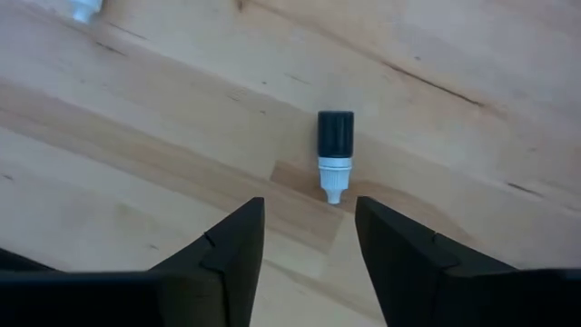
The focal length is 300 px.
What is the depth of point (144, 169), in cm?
17.2
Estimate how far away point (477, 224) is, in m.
0.170
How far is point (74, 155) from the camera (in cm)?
17.2
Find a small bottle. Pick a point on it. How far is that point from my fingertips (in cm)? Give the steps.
Where the fingertips would meet: at (317, 212), depth ≈ 10.9 cm
Small bottle: at (336, 121), depth ≈ 15.1 cm
Ahead = object depth − fingertip depth = 15.1 − 10.9 = 4.2 cm
Right of the fingertips ≈ 1.3 cm
Down from the fingertips ≈ -3.9 cm
Straight-line distance = √(ahead² + right² + down²) = √(4.2² + 1.3² + (-3.9)²) = 5.9 cm
